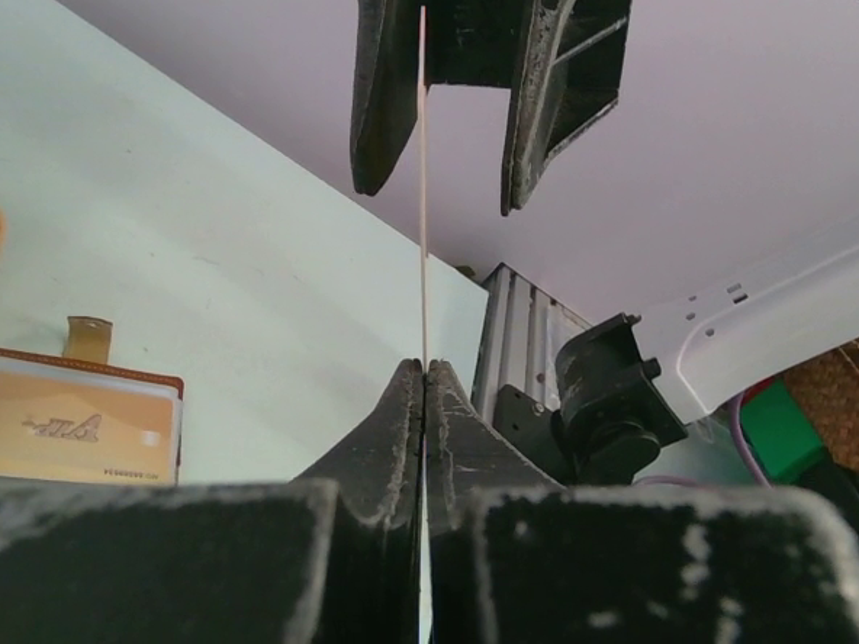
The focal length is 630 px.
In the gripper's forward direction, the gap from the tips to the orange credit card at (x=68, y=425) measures 62 mm.
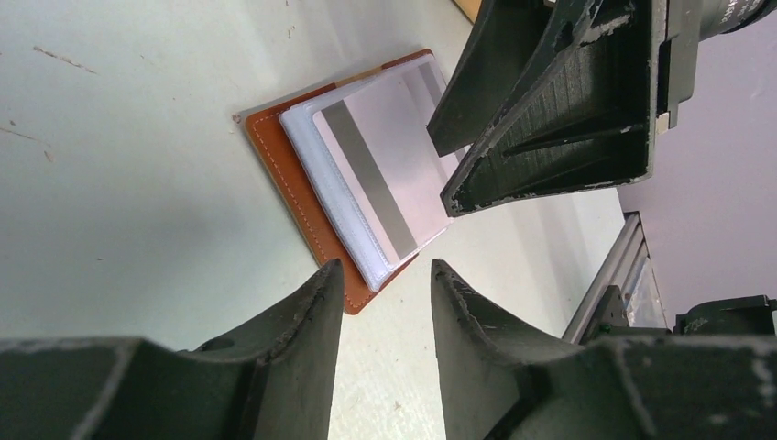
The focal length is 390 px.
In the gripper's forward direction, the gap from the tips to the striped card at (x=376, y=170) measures 71 mm.
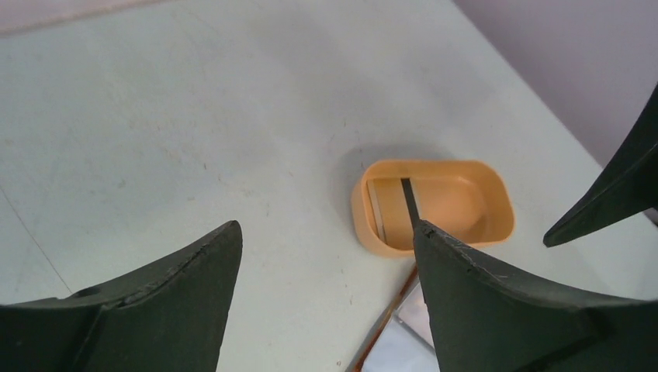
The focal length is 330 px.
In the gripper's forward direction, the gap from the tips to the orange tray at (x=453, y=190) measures 184 mm.
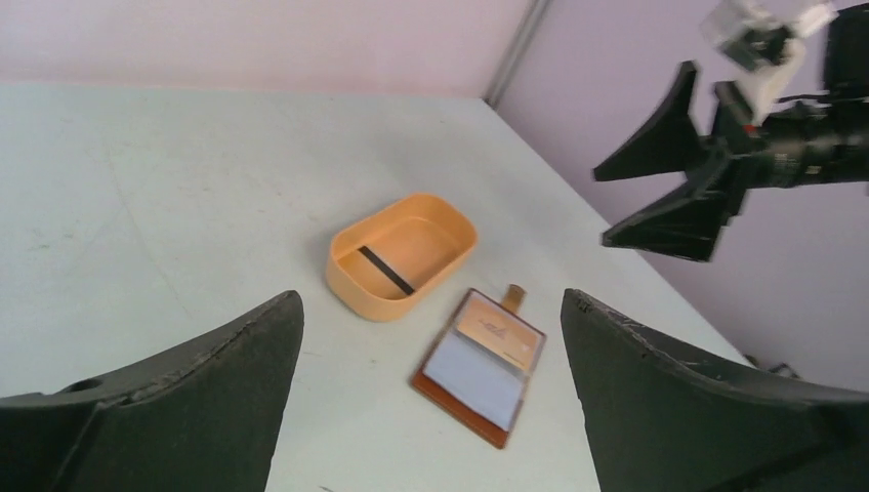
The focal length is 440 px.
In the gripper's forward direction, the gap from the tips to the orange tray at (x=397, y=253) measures 239 mm.
